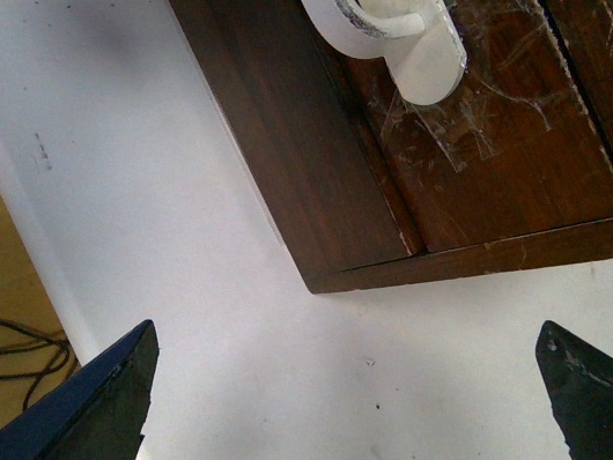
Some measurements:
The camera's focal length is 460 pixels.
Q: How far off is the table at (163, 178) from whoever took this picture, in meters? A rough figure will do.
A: 0.27 m
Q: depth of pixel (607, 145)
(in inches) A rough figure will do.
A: 5 in
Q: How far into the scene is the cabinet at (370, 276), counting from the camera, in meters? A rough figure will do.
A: 0.23 m
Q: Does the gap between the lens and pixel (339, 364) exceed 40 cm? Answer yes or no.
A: no
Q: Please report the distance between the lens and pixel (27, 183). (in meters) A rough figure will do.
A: 0.24 m
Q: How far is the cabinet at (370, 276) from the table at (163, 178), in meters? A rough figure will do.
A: 0.14 m
